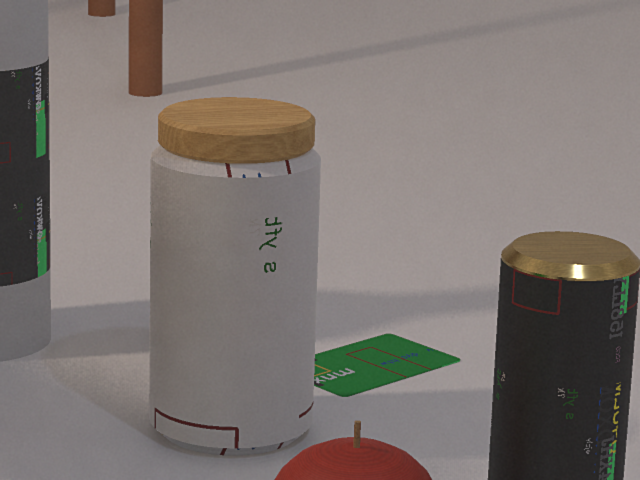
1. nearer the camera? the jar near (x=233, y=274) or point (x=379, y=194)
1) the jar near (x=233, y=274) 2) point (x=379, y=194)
1) the jar near (x=233, y=274)
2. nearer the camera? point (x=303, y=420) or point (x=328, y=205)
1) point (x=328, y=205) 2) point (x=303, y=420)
2) point (x=303, y=420)
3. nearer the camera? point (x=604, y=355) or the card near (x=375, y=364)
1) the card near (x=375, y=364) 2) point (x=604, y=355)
2) point (x=604, y=355)
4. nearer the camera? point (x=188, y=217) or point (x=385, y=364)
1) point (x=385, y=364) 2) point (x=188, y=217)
2) point (x=188, y=217)
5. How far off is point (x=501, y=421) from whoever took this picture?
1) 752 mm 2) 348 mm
1) 752 mm
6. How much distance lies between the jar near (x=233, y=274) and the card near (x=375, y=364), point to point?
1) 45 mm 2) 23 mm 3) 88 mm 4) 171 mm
4) 171 mm
